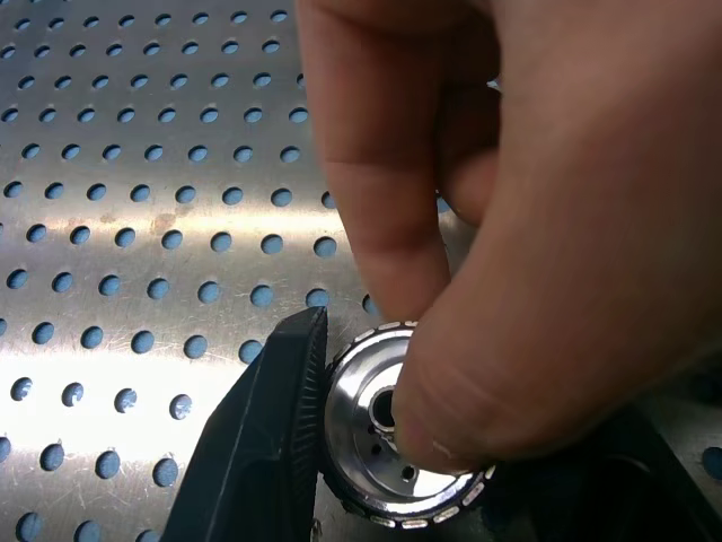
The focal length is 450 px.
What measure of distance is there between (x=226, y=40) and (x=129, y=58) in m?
0.045

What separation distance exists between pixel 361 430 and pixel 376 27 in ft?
0.223

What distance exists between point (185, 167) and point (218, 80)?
0.045 metres

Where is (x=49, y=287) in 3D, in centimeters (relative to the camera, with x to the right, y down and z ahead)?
(-10.6, 0.6, 15.2)

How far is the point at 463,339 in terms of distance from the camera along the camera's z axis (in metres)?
0.055

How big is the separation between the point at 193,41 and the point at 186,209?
0.088m

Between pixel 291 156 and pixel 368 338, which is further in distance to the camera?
pixel 291 156

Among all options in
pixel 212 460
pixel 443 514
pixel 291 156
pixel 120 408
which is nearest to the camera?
pixel 212 460

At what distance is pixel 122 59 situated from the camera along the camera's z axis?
0.197m

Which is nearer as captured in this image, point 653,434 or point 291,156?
point 653,434

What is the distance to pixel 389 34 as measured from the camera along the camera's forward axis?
6.7 cm

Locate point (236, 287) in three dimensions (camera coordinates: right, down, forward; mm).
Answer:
(-39, 5, 145)

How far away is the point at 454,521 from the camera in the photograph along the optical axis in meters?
0.103

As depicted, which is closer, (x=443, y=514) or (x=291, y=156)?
(x=443, y=514)

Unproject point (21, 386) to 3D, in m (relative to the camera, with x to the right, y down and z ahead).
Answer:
(-0.104, 0.036, 0.137)

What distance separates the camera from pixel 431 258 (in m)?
0.097

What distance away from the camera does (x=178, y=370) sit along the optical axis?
135 mm

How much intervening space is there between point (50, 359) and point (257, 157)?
0.315 feet

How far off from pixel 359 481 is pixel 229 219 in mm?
103

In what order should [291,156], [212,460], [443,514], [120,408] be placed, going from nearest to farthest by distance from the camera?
[212,460] → [443,514] → [120,408] → [291,156]

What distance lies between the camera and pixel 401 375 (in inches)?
2.81

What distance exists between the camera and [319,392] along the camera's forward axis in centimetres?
8.5

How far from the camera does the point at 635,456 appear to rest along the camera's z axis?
57 mm
